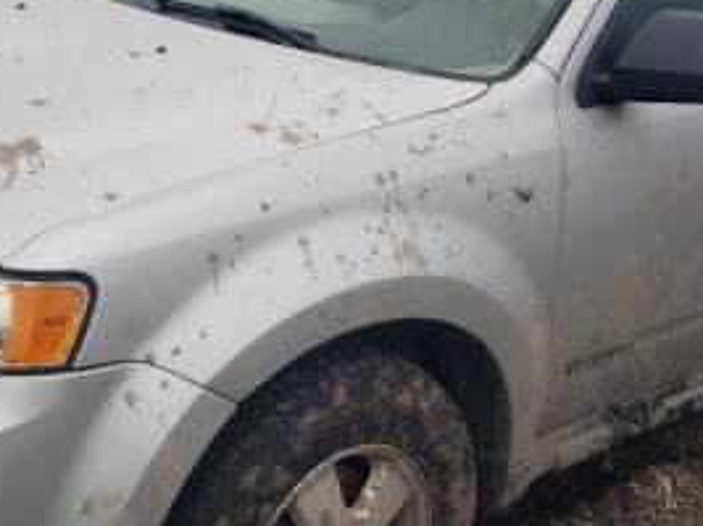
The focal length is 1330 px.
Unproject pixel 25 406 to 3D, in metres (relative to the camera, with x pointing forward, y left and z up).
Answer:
(2.05, 0.51, -0.22)

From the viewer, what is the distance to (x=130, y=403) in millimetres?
2116

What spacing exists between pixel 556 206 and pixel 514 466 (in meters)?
0.60

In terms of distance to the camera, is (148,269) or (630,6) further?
(630,6)

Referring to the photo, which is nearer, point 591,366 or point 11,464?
point 11,464

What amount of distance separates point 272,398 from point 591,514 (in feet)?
4.95

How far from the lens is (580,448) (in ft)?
10.4

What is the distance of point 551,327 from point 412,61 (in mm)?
639

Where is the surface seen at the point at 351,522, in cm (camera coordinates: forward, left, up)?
(259, 0, -50)

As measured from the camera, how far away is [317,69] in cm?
276

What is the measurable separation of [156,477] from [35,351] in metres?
0.29

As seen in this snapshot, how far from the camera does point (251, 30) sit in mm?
3025

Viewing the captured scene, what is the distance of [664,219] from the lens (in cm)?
301

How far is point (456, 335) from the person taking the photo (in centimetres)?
266

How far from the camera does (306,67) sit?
2773mm

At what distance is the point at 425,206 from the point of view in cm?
250

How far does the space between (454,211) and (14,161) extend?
0.83 meters

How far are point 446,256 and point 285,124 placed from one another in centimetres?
39

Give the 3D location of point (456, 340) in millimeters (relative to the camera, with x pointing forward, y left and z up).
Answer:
(2686, -212, -156)

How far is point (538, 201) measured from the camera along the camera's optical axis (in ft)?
8.84

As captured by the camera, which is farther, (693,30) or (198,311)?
(693,30)
